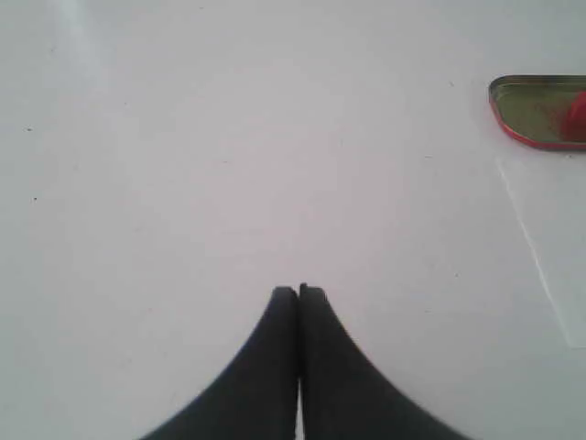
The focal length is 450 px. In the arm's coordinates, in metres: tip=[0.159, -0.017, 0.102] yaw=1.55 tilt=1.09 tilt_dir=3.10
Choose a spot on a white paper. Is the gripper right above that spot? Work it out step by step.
White paper: at (549, 230)
Where the gripper would land: (286, 435)
Gap right in the picture ≈ 0.160 m
Gap up in the picture ≈ 0.117 m
Picture right, in the arm's axes = (cos(yaw), sin(yaw)) = (cos(1.55), sin(1.55)) = (0.021, 1.000)
Picture up, in the arm's axes = (-sin(yaw), cos(yaw)) = (-1.000, 0.021)
Move = gap right × picture right + gap up × picture up = 0.160 × (0.021, 1.000) + 0.117 × (-1.000, 0.021) = (-0.114, 0.162) m
New position = tip + move = (0.159, -0.017) + (-0.114, 0.162) = (0.045, 0.145) m
Distance to move = √((-0.114)² + 0.162²) = 0.198 m
Lined up (within 0.02 m)? 0.198 ≥ 0.02, so no
